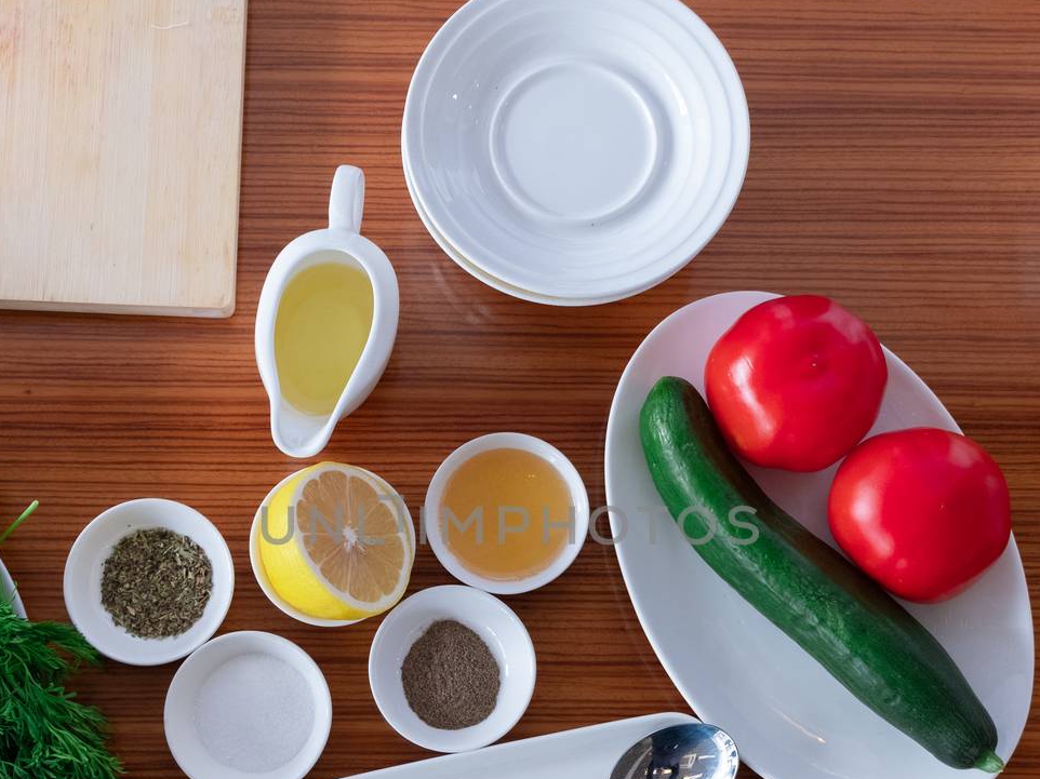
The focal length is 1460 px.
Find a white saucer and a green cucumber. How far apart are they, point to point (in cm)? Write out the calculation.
White saucer: at (574, 134), depth ≈ 64.2 cm
Green cucumber: at (811, 583), depth ≈ 60.1 cm
Gap in the image plane ≈ 21.8 cm
Depth gap = 64.2 - 60.1 = 4.1 cm
Straight-line distance = sqrt(gap in the image plane^2 + depth gap^2) = sqrt(21.8^2 + 4.1^2) = 22.2 cm
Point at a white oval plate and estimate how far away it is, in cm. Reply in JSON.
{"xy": [774, 665], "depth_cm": 63.4}
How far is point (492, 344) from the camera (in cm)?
65.6
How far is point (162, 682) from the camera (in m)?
0.620
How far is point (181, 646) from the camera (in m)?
0.610
